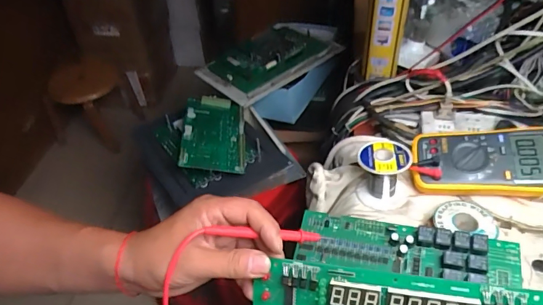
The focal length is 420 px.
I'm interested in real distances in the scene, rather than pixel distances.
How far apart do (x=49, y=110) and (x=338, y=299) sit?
1521 mm

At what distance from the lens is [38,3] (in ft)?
4.646

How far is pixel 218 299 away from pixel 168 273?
0.738 meters

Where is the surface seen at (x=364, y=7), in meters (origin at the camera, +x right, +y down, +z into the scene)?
(0.186, -0.292, 0.845)

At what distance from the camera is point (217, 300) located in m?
1.021

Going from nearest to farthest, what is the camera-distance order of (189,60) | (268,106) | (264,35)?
(268,106), (264,35), (189,60)

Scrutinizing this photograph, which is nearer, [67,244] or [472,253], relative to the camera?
[67,244]

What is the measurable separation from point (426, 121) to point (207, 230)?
43.4 cm

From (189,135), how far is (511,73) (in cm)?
54.6

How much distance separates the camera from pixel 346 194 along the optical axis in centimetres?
56.7

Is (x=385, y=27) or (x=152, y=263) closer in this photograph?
(x=152, y=263)

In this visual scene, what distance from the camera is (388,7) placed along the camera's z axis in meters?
0.666

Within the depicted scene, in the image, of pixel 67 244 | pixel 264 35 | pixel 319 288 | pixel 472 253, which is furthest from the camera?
pixel 264 35

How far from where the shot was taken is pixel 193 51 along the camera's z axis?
1945mm

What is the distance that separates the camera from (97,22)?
1520mm

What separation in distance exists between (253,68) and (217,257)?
26.24 inches

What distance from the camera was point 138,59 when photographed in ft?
5.401

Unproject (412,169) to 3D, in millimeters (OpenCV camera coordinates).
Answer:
(179, 22, 533)

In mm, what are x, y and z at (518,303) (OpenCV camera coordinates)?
(172, 106, 293)

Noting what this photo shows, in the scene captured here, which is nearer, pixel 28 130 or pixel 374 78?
pixel 374 78

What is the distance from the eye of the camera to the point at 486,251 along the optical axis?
0.420 metres

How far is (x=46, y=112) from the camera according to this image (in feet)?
5.083

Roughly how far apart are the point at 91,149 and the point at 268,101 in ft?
3.208
